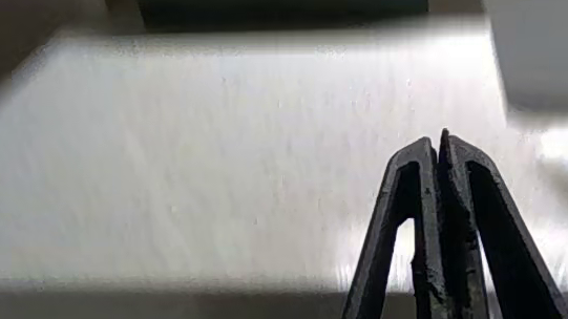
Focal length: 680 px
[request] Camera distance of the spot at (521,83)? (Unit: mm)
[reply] 636 mm
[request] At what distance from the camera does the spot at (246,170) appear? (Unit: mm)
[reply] 345 mm
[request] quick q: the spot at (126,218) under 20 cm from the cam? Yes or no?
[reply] no
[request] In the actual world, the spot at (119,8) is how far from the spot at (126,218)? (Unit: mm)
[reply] 250 mm
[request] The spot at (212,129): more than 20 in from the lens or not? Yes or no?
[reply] no
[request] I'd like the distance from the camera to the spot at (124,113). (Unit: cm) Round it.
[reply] 41 cm
